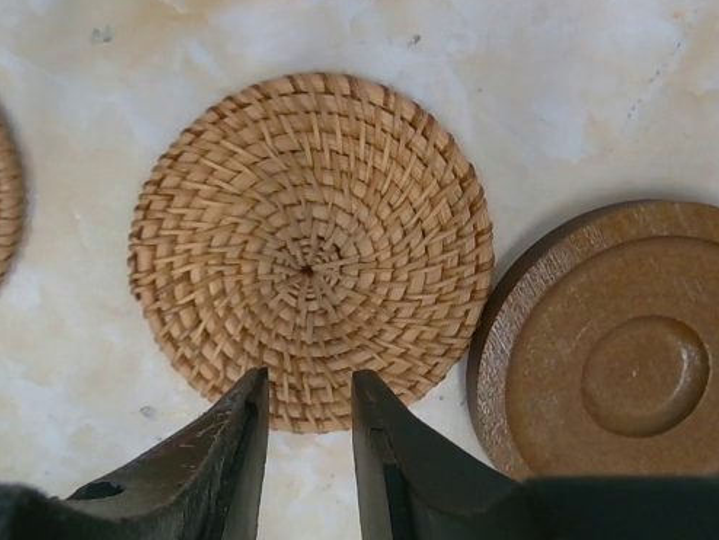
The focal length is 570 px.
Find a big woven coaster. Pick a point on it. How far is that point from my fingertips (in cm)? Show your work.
Where the fingertips would meet: pixel (310, 377), depth ≈ 14.9 cm
Big woven coaster: pixel (313, 233), depth ≈ 16.5 cm
Forward = object depth − fingertip depth = 16.5 − 14.9 = 1.6 cm
Right of the fingertips ≈ 0.1 cm
Down from the fingertips ≈ -3.9 cm
Straight-line distance = √(forward² + right² + down²) = √(1.6² + 0.1² + (-3.9)²) = 4.2 cm
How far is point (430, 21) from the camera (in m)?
0.157
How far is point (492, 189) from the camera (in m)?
0.169
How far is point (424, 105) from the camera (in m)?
0.162
